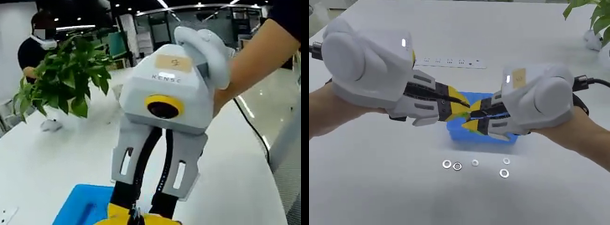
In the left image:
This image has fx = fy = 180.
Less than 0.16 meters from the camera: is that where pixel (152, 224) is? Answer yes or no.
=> Yes
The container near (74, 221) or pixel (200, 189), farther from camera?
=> Pixel (200, 189)
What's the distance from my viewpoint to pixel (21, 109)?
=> About 0.472 meters
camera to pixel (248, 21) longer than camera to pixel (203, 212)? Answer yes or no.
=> Yes
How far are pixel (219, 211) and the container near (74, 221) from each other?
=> About 0.259 meters
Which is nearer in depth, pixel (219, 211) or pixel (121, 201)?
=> Pixel (121, 201)
